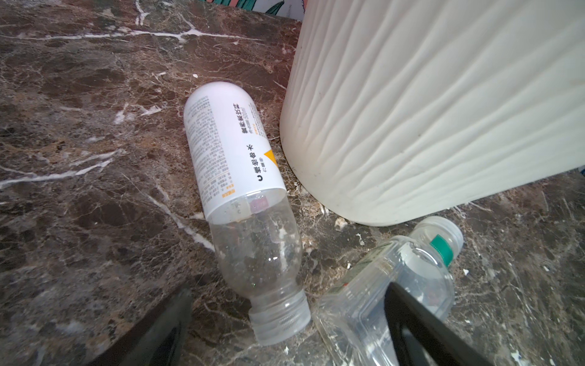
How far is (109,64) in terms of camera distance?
233mm

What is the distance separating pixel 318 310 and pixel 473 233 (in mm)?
247

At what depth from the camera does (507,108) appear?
0.086 meters

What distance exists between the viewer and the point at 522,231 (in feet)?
0.983

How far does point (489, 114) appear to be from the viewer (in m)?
0.091

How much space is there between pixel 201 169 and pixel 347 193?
4.86 inches

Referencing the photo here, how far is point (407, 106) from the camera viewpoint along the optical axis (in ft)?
0.350

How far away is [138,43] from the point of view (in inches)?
10.20

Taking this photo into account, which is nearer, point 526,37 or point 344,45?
point 526,37

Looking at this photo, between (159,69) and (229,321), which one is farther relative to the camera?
(159,69)

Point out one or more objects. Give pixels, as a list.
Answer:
- green-banded clear bottle (360, 304)

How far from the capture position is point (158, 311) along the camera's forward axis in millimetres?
76

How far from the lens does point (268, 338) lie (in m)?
0.126

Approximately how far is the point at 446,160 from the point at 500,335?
234 millimetres

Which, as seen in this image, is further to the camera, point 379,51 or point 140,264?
point 140,264

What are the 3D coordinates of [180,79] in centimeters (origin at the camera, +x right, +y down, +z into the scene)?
(-13.1, -11.2, 25.3)

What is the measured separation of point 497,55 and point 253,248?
5.81 inches

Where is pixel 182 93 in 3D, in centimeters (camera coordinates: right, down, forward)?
(-12.3, -9.2, 24.4)
